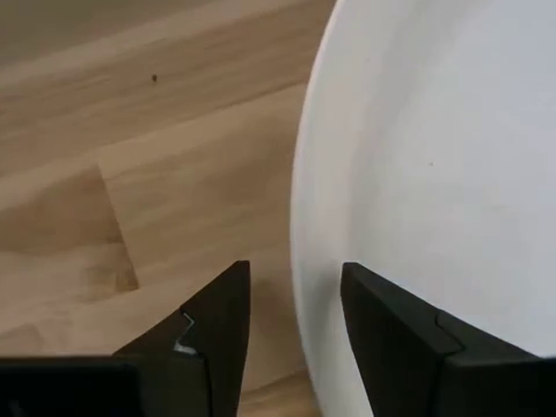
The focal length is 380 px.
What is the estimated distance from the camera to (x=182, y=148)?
119 millimetres

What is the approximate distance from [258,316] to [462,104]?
9.5 cm

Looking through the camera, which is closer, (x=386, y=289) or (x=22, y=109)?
(x=386, y=289)

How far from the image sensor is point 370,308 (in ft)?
0.28

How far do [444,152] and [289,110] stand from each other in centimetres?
5.2

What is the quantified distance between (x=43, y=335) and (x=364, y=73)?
0.427 feet

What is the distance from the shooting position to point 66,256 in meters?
0.12

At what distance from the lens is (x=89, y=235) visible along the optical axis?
0.382 feet

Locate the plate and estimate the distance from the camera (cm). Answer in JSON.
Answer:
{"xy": [468, 162], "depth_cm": 12.4}

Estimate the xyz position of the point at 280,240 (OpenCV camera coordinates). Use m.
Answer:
(0.001, 0.010, 0.121)

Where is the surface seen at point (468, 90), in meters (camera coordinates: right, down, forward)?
(0.062, -0.038, 0.124)

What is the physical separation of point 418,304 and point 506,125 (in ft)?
0.26

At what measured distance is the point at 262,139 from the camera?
12.1cm

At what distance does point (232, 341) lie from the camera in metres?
0.07

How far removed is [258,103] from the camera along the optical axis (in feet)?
0.40

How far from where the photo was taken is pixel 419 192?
12.2 cm

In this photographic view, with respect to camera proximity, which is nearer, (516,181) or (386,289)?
(386,289)

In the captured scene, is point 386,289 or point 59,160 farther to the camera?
point 59,160
